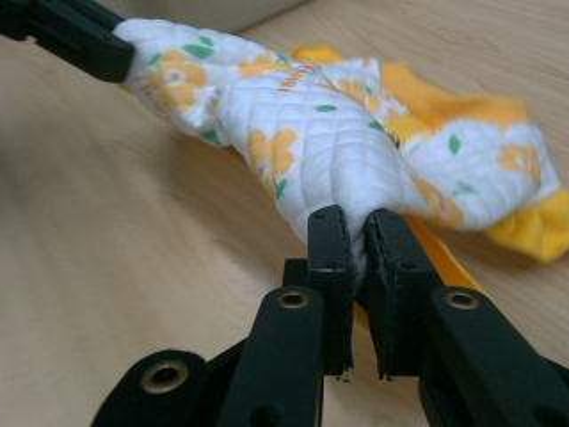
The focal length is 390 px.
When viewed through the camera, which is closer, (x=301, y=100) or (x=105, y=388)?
(x=301, y=100)

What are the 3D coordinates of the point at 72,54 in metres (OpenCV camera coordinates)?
(-0.098, -0.074, 0.188)

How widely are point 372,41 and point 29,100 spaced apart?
0.299 metres

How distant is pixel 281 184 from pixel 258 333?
2.96 inches

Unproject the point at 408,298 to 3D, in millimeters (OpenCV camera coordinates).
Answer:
(24, 16, 72)

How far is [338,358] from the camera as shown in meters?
0.074

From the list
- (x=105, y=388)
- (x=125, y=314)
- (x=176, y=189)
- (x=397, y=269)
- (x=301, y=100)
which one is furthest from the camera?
(x=176, y=189)

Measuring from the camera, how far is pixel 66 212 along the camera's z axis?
10.09 inches

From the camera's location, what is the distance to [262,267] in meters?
0.209

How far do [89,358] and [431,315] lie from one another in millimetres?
179

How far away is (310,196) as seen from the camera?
120 mm

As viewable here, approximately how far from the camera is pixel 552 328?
165 millimetres

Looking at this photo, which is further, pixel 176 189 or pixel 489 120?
pixel 176 189

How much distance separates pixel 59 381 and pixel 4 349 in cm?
3.8

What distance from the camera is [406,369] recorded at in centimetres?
7.5

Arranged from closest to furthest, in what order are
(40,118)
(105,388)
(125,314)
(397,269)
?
(397,269) < (105,388) < (125,314) < (40,118)

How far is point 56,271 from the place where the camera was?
228 mm

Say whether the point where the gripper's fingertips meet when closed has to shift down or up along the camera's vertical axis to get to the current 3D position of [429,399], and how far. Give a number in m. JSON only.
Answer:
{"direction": "down", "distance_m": 0.028}

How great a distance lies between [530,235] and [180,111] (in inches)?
7.05

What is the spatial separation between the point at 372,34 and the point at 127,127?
22.5 cm

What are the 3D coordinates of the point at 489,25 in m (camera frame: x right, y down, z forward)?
(0.184, -0.168, 0.328)

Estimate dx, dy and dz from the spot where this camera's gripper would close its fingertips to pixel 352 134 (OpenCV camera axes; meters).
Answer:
(0.005, -0.034, 0.023)

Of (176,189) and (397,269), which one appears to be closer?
(397,269)

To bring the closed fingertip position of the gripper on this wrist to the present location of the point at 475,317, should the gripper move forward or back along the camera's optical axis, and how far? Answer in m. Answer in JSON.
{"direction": "back", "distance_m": 0.049}

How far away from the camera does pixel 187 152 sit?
277 millimetres

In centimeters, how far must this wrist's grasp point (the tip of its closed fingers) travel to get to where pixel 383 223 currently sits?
2.1

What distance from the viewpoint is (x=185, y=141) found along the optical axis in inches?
11.18
